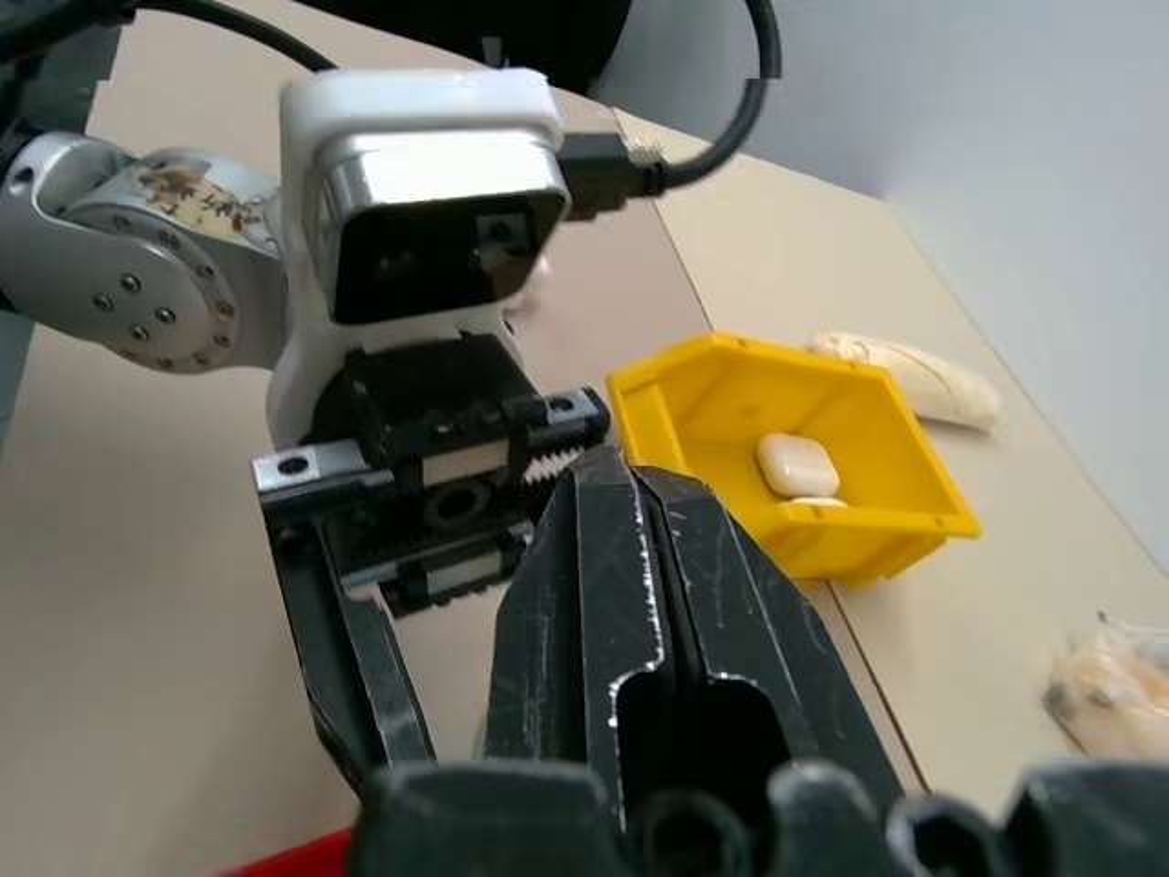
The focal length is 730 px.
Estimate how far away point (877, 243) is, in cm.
76.4
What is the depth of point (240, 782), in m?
0.23
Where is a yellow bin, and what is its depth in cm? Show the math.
Location: (691, 406)
Opposite edges: (665, 349), (937, 546)
Size in pixels = sqrt((937 - 665)**2 + (546 - 349)**2) = 336 px
Real size ~ 17.2 cm
Depth = focal length * real size / size in pixels = 730 * 17.2 / 336 = 37.4 cm
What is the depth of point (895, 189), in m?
0.82
